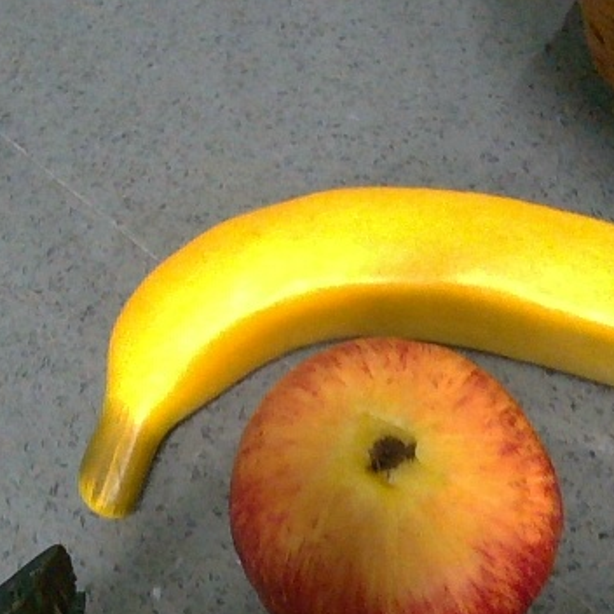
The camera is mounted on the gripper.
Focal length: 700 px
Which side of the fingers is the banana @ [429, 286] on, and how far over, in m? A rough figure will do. Around 0.03 m to the right.
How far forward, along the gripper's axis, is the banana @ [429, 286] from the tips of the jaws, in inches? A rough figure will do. Estimated 4 in.
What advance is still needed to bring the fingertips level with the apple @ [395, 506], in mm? Something like 22 mm.
